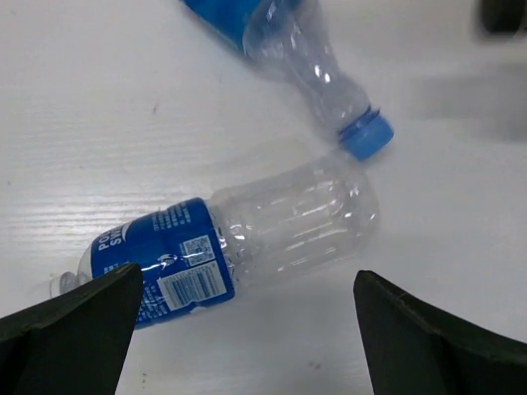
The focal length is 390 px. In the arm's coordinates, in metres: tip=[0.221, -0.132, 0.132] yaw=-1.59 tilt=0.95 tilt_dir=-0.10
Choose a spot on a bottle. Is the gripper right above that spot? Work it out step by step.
Bottle: at (260, 233)
Where the gripper would land: (236, 269)
Error right in the picture ≈ 0.019 m
Error up in the picture ≈ 0.023 m
Picture right, in the arm's axes = (cos(yaw), sin(yaw)) = (cos(-1.59), sin(-1.59)) = (-0.019, -1.000)
Picture up, in the arm's axes = (-sin(yaw), cos(yaw)) = (1.000, -0.019)
Move = error right · picture right + error up · picture up = 0.019 · (-0.019, -1.000) + 0.023 · (1.000, -0.019) = (0.023, -0.019) m
Target = tip + move = (0.221, -0.132) + (0.023, -0.019) = (0.244, -0.151) m
Length of the move = √(0.023² + (-0.019)²) = 0.030 m
Lined up (within 0.02 m)? 0.030 ≥ 0.02, so no
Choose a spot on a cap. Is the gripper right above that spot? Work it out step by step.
Cap: at (366, 136)
Where the gripper would land: (236, 269)
Error right in the picture ≈ 0.081 m
Error up in the picture ≈ 0.084 m
Picture right, in the arm's axes = (cos(yaw), sin(yaw)) = (cos(-1.59), sin(-1.59)) = (-0.019, -1.000)
Picture up, in the arm's axes = (-sin(yaw), cos(yaw)) = (1.000, -0.019)
Move = error right · picture right + error up · picture up = 0.081 · (-0.019, -1.000) + 0.084 · (1.000, -0.019) = (0.082, -0.083) m
Target = tip + move = (0.221, -0.132) + (0.082, -0.083) = (0.303, -0.215) m
Length of the move = √(0.082² + (-0.083)²) = 0.117 m
Lined up (within 0.02 m)? 0.117 ≥ 0.02, so no
